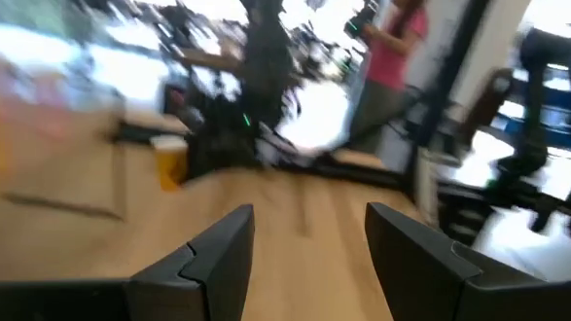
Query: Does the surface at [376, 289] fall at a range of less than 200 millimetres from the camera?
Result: No
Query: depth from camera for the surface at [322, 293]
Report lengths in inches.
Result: 15.4 inches
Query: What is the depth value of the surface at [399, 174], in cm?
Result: 71.0 centimetres
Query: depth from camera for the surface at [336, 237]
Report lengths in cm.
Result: 50.1 centimetres
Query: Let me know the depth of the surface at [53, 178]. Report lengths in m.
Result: 0.481 metres
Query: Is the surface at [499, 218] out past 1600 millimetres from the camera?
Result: No
